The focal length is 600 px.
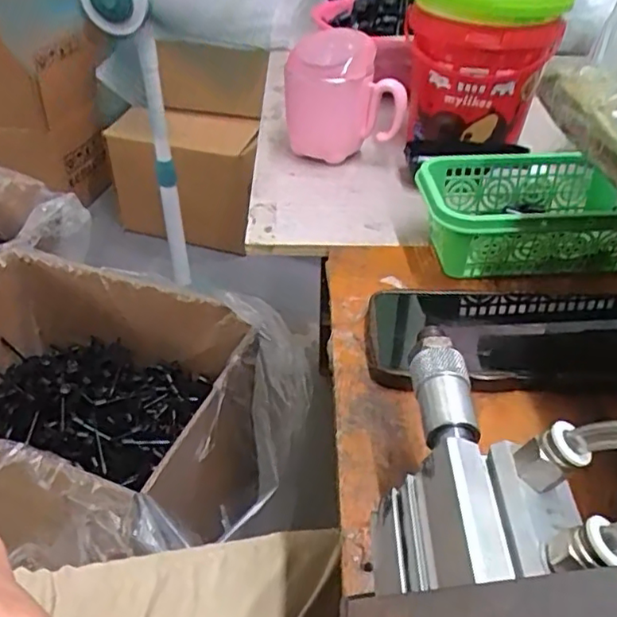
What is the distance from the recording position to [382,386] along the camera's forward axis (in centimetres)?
34.3

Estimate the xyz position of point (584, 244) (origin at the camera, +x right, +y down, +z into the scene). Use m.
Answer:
(0.185, -0.043, 0.401)

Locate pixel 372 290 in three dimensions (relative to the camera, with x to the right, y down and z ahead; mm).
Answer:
(44, -12, 408)

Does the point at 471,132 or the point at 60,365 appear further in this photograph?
the point at 60,365

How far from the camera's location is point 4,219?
1182 mm

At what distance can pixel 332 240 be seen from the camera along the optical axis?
455mm

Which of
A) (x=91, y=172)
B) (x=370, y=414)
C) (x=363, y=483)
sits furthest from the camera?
(x=91, y=172)

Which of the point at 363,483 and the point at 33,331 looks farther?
the point at 33,331

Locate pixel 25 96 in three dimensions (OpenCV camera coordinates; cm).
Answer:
(-73.9, -55.4, 157.1)

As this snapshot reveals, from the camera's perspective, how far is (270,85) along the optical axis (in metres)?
0.719

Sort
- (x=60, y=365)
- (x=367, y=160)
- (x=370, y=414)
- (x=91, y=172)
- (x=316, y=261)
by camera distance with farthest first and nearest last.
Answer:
1. (x=91, y=172)
2. (x=316, y=261)
3. (x=60, y=365)
4. (x=367, y=160)
5. (x=370, y=414)

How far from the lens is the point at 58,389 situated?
2.821 ft

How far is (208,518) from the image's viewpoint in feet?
2.225

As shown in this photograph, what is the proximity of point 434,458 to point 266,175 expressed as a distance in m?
0.390

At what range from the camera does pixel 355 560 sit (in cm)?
26.5

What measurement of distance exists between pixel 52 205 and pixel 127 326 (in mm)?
310

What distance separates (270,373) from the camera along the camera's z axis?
0.681m

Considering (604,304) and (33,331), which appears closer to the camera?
(604,304)

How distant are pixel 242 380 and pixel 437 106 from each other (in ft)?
1.256

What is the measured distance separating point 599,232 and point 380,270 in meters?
0.145

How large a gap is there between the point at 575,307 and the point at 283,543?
0.278 m

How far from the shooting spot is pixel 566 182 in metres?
0.456

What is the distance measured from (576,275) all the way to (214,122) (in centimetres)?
132.0
